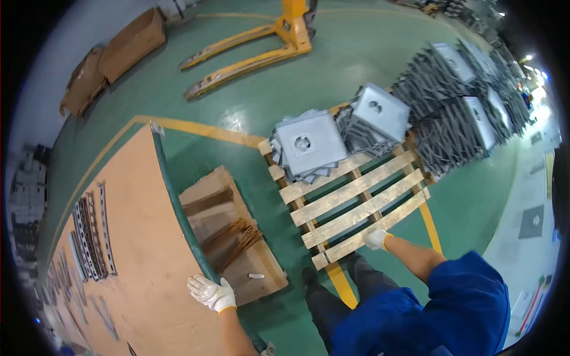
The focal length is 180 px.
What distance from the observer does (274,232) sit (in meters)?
1.209

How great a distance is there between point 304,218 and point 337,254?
331 mm

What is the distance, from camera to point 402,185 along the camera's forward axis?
115.5 cm

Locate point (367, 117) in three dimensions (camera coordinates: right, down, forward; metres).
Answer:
(0.466, -0.407, 0.914)

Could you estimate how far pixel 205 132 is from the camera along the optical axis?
132.3 centimetres

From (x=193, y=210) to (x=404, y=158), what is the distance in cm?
156.7

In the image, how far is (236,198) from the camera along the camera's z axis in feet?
3.724

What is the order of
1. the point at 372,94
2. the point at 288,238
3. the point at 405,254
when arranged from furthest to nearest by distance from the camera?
the point at 288,238 > the point at 372,94 > the point at 405,254

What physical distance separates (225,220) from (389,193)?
1.119m

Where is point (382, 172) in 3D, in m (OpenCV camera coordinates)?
(0.678, -0.115, 1.156)

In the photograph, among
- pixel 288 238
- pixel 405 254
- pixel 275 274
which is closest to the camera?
pixel 405 254

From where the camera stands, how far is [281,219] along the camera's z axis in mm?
1211

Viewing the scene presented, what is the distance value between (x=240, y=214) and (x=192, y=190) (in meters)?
0.393

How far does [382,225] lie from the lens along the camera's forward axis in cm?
112.6

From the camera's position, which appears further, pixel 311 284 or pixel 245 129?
pixel 245 129

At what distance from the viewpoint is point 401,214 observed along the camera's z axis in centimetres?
110.7

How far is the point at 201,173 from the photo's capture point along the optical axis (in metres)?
1.264

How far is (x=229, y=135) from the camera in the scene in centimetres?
130.7

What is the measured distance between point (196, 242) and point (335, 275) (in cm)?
98.5

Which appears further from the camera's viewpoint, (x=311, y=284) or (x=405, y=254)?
(x=311, y=284)

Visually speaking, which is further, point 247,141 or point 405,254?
point 247,141

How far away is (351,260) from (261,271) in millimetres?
579

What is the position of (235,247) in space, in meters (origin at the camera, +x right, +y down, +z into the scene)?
(-0.307, 0.362, 1.056)
